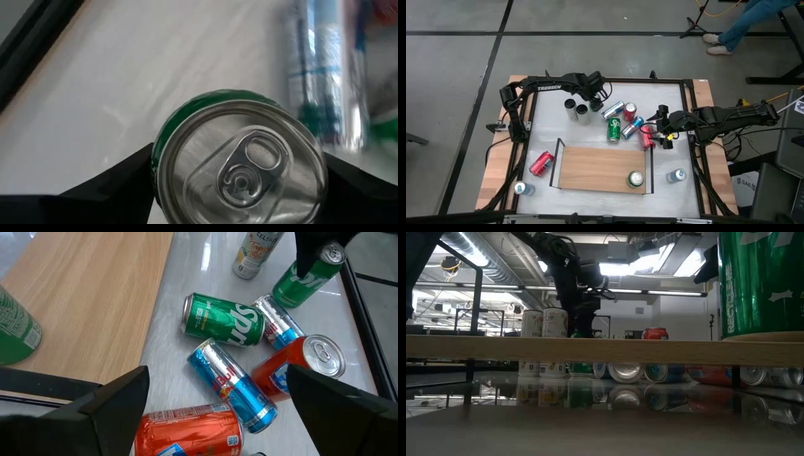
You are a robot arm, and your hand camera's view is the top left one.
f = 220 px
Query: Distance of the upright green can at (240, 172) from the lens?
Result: 0.072 m
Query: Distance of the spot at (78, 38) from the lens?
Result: 0.190 m
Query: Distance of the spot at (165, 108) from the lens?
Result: 0.186 m
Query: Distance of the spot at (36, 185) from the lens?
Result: 0.183 m
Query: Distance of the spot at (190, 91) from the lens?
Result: 0.187 m
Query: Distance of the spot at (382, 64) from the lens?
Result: 0.186 m
